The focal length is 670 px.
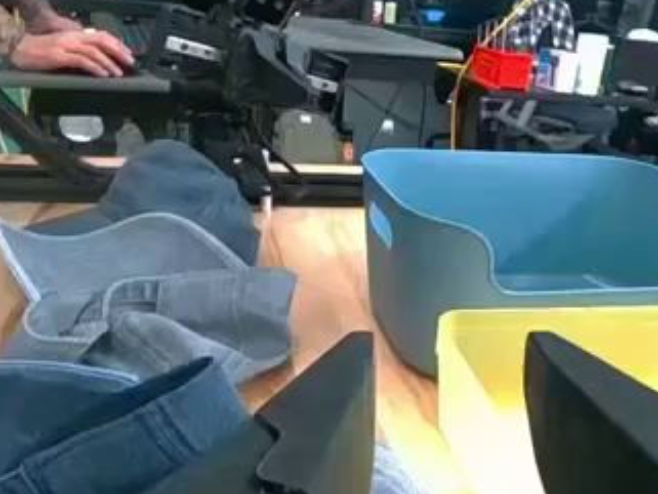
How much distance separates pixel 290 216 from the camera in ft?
2.495

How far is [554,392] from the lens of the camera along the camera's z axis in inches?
3.39

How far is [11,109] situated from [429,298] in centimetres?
51.4

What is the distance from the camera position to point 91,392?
0.310 meters

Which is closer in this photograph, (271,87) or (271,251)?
(271,87)

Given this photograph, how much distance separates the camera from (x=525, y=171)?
0.596 meters

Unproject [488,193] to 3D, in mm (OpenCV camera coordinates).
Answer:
(149, -49, 601)

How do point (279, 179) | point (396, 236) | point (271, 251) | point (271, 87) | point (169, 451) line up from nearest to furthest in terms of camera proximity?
point (169, 451) → point (396, 236) → point (271, 87) → point (271, 251) → point (279, 179)

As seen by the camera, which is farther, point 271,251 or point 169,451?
point 271,251

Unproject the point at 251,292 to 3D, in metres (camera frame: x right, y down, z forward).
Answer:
(-0.054, 0.032, 0.482)

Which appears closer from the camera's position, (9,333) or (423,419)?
(423,419)

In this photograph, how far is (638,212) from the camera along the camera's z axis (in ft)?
1.878

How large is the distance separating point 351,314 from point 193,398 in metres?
0.249

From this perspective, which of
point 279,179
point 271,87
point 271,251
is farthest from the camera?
point 279,179

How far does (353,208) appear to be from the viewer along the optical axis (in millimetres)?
801

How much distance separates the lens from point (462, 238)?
39.3 cm

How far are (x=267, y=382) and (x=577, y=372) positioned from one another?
0.374m

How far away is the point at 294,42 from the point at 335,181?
0.296m

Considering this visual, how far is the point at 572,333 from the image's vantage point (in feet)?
1.327

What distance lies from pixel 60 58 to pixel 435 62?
2.192ft

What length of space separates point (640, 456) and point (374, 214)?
42.2 cm

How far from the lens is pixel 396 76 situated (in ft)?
4.191

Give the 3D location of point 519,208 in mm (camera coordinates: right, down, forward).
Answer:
(179, -37, 607)
